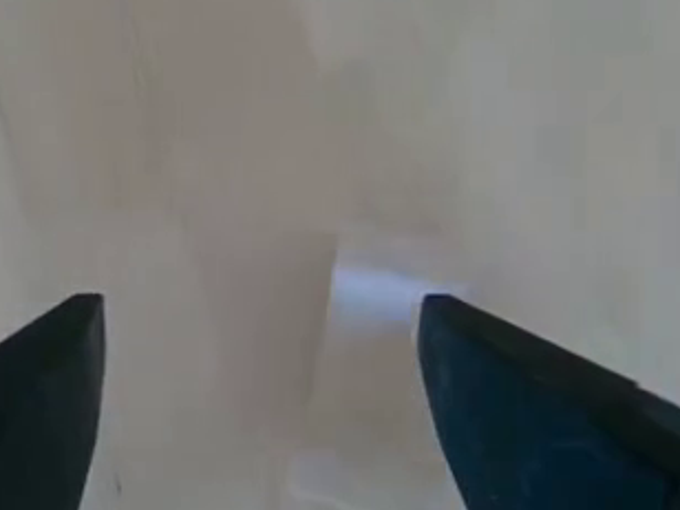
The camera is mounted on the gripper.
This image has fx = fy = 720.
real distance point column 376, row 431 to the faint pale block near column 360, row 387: 0.011 meters
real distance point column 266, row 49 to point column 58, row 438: 0.139 meters
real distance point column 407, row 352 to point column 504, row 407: 0.101 meters
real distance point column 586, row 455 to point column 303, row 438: 0.121 meters
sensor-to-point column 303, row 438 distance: 0.188 meters
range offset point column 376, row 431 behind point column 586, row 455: 0.113 meters
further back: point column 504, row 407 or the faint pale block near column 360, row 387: The faint pale block near column 360, row 387
